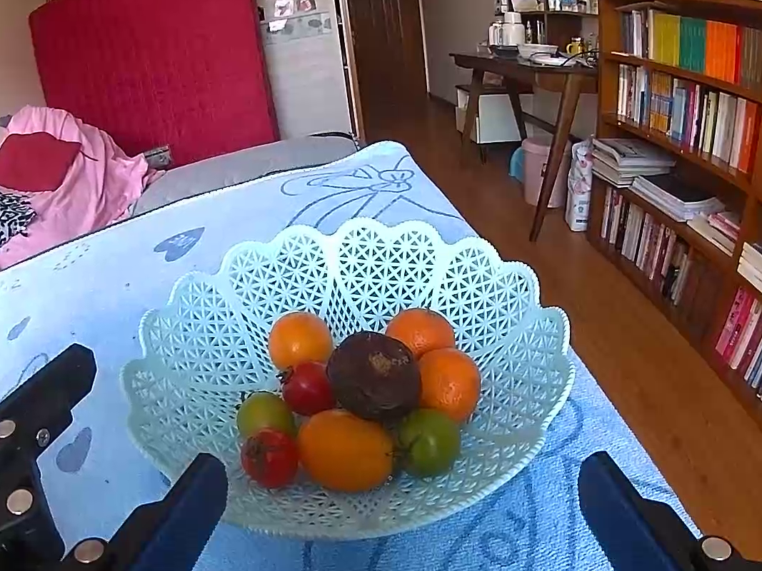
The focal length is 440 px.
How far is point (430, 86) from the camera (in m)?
4.732
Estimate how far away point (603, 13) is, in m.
1.176
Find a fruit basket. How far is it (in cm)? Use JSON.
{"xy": [361, 268], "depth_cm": 29.0}
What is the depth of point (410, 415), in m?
0.184
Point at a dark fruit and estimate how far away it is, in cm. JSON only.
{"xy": [373, 375], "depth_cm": 18.2}
